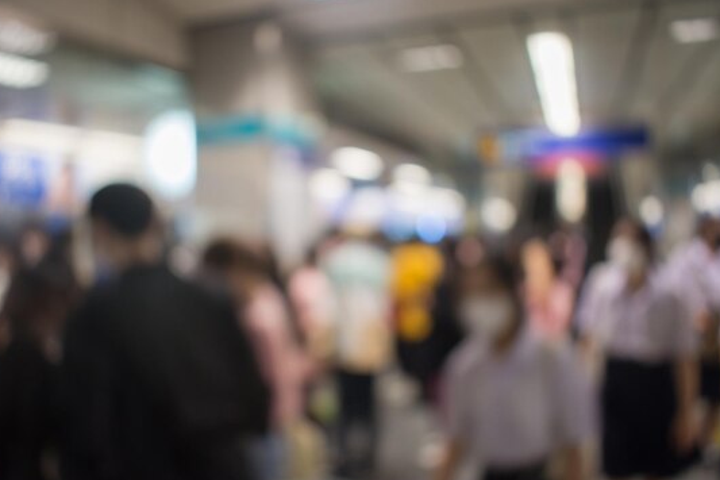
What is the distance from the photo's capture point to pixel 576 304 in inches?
237

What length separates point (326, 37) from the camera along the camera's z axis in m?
6.72

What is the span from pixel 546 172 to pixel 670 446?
33.3 feet

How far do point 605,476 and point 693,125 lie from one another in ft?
42.7

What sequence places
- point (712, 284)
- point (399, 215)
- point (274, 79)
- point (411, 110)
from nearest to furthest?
point (712, 284), point (274, 79), point (411, 110), point (399, 215)

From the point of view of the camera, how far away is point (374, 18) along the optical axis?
6.19 meters

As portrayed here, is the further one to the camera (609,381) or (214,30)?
(214,30)

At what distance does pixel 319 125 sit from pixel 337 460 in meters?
3.85

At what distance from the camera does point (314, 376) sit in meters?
4.39

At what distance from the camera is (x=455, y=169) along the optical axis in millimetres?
21562

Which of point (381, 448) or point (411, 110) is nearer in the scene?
point (381, 448)

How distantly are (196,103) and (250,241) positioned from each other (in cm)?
318

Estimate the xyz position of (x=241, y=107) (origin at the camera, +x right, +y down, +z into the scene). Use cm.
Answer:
(-109, -121, 639)

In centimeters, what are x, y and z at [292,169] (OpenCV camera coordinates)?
(-65, -67, 668)

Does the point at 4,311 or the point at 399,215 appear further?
the point at 399,215

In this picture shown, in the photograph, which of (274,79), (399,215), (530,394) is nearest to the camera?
(530,394)

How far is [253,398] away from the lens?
1.75m

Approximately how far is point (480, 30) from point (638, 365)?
4.17 meters

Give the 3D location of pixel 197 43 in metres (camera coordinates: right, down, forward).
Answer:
(-1.52, -1.84, 6.57)

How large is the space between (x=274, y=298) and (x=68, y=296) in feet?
5.19

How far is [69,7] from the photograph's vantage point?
16.4ft

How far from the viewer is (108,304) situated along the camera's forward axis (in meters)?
1.60

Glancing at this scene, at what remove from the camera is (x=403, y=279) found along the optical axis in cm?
539
